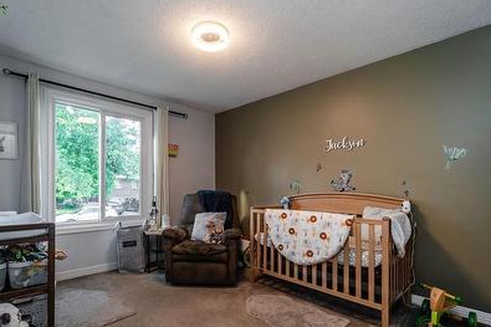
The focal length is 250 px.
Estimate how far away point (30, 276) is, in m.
1.603
